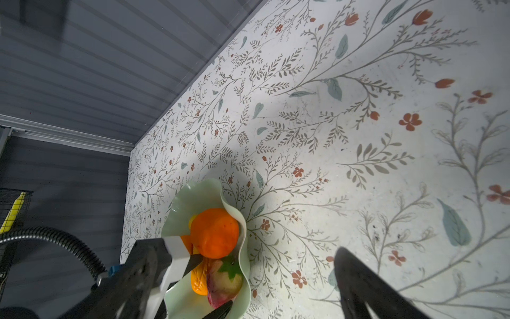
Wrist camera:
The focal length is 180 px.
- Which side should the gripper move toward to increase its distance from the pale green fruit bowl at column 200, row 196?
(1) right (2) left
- (1) right
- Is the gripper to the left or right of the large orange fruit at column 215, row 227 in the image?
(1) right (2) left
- (1) right
